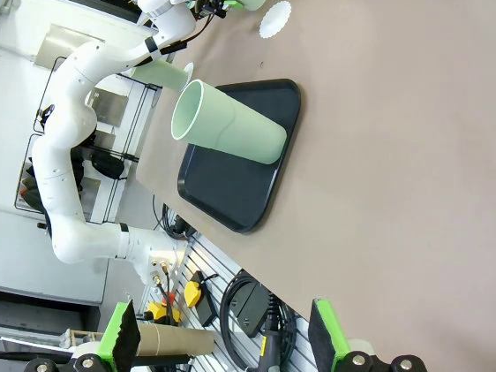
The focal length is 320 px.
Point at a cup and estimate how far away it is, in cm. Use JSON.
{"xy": [210, 120], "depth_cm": 39.1}
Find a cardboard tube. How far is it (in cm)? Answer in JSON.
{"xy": [161, 339], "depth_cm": 69.0}
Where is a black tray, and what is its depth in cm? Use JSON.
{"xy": [229, 186], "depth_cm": 57.9}
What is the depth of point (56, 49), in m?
3.420
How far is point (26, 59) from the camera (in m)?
3.284
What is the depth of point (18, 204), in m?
3.769
